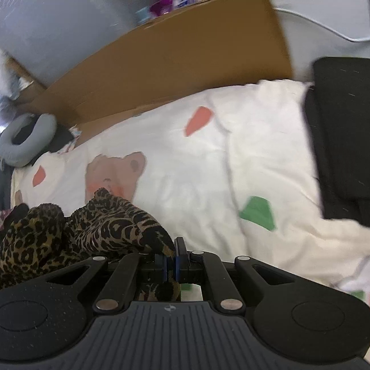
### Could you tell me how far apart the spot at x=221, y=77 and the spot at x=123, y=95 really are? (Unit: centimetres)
around 30.4cm

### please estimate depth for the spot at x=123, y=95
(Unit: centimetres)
around 56.5cm

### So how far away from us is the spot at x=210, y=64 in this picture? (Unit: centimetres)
around 38.2cm

